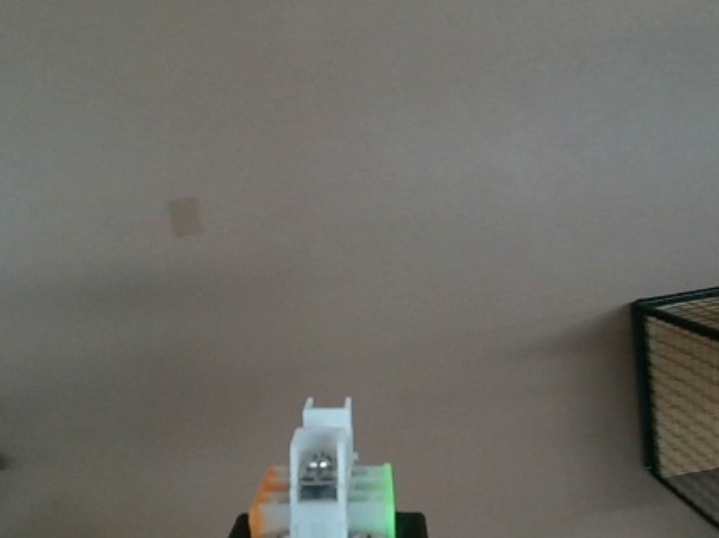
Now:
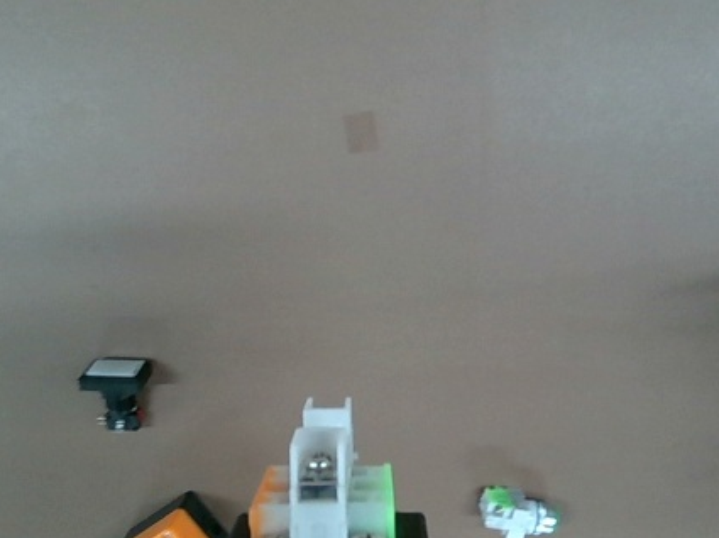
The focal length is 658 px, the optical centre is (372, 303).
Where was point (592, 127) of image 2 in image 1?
[407, 207]
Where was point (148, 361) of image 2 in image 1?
out of view
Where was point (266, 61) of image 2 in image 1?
[89, 151]
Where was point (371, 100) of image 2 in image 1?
[193, 186]
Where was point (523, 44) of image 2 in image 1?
[336, 132]
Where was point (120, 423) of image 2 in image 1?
out of view
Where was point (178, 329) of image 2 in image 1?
[9, 413]
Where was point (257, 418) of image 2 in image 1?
[95, 501]
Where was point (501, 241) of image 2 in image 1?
[328, 316]
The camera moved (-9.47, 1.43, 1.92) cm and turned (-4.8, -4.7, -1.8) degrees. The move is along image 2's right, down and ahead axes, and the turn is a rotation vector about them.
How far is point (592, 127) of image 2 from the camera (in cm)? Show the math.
In image 1: (407, 207)
Lens distortion: small
With the camera's turn undone = (407, 207) rotated by (4.8, 4.7, 1.8) degrees = (466, 151)
Disparity in x = 466 - 592 = -126 px
Pixels from centre = 466 - 372 = 94 px
Depth = (focal length · move right - pixels from centre · move ahead) / disparity = (658 · (-9.47) - 94 · 1.92) / (-126) = (-6231.26 - 180.48) / (-126) = -6411.74 / (-126) = 50.9 cm
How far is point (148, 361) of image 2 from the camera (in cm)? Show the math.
In image 1: out of view, so can't triangulate
Estimated depth ≈ 55.3 cm
